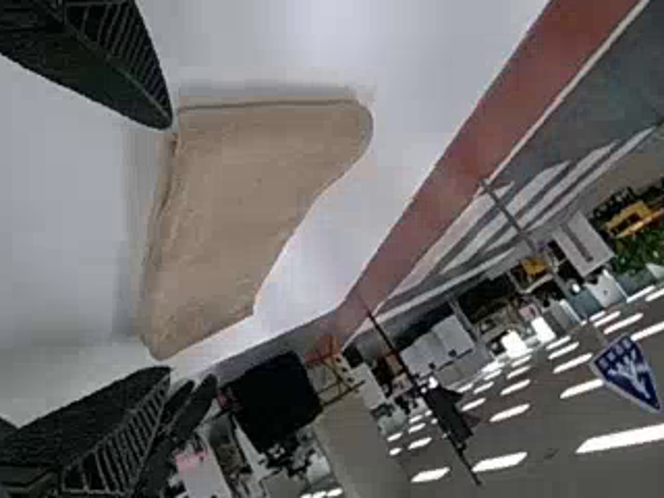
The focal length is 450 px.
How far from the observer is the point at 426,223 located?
385.5 centimetres

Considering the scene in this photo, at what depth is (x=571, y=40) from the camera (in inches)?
92.77

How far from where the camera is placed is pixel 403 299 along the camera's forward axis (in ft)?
21.454

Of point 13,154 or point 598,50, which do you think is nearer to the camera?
point 13,154

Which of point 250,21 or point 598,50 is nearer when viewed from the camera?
point 250,21

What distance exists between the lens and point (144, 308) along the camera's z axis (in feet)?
1.710

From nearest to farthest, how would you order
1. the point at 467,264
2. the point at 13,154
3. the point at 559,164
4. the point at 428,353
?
1. the point at 13,154
2. the point at 559,164
3. the point at 467,264
4. the point at 428,353

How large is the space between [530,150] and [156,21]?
3866 millimetres

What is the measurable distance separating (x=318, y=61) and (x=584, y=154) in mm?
5301

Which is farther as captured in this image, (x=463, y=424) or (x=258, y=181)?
(x=463, y=424)

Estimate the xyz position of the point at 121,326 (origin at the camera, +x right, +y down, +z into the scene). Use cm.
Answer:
(-25.9, 9.6, 56.6)

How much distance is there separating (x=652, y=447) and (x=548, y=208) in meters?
3.380

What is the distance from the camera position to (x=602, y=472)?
4364 mm

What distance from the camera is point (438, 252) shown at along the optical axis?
16.734ft

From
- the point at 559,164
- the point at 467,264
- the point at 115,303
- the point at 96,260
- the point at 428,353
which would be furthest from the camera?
the point at 428,353

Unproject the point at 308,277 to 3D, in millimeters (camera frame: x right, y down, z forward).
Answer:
(-39, 47, 767)

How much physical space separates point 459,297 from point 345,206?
963.3 centimetres

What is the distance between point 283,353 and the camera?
5.313 meters

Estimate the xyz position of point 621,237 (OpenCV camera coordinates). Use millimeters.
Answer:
(5574, -220, 8342)

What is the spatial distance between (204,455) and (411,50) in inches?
301.22

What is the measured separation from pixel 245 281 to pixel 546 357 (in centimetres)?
1121.4

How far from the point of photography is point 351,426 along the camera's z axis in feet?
22.687

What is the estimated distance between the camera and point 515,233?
6.654 meters
